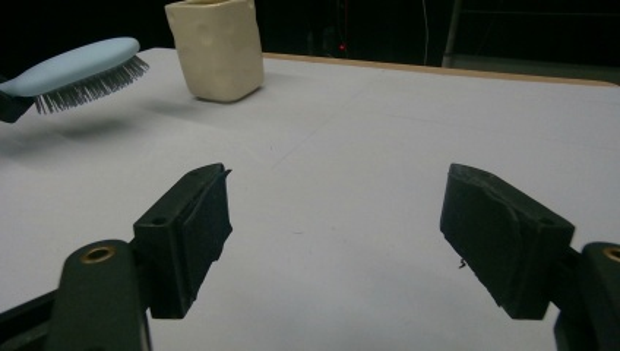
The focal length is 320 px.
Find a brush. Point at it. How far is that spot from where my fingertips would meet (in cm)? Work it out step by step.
Where the fingertips would meet: pixel (334, 193), depth ≈ 11.2 cm
Brush: pixel (89, 72), depth ≈ 29.2 cm
Forward = object depth - fingertip depth = 29.2 - 11.2 = 18.0 cm
Right of the fingertips ≈ -21.2 cm
Down from the fingertips ≈ -10.2 cm
Total distance = sqrt(forward^2 + right^2 + down^2) = sqrt(18.0^2 + (-21.2)^2 + (-10.2)^2) = 29.6 cm
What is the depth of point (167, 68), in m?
0.54
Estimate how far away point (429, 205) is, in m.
0.21
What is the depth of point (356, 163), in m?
0.26
